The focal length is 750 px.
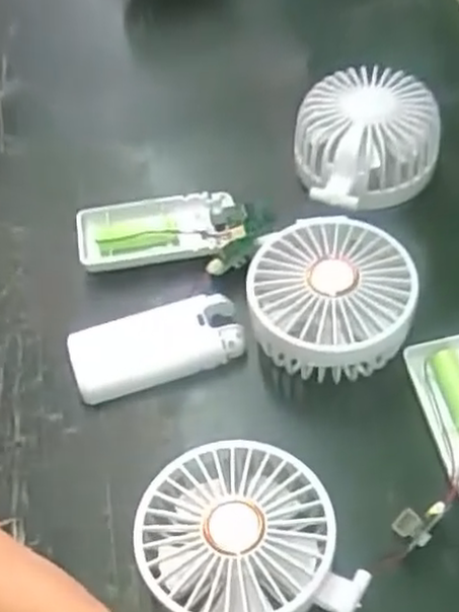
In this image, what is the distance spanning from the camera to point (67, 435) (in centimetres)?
39.5

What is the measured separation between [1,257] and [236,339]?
16.6cm

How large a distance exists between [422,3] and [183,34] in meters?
0.184

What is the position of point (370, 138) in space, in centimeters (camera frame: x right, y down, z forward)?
(8.3, -9.3, 46.1)

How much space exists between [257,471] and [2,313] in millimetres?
204

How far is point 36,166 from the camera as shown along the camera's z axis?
52.6cm

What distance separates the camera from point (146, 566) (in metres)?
0.304

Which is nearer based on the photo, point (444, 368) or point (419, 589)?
point (419, 589)

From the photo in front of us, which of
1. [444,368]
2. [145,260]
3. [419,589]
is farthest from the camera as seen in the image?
[145,260]

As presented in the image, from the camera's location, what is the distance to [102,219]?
0.483 m

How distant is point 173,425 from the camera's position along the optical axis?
1.296ft

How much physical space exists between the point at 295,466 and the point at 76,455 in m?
0.126

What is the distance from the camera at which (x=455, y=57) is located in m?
0.575

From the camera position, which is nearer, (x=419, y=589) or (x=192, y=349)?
(x=419, y=589)

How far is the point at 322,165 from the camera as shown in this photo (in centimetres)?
46.8

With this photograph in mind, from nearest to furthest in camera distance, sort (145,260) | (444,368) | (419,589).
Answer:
(419,589), (444,368), (145,260)

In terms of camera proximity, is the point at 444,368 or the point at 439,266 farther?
the point at 439,266

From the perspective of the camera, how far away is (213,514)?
313mm

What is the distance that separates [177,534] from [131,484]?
69mm

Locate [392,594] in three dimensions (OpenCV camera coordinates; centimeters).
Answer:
(7.6, 13.3, 32.4)

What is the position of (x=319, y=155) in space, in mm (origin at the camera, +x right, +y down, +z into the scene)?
(55, -86, 475)

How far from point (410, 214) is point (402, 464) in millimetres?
181

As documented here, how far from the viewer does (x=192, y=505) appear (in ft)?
1.041
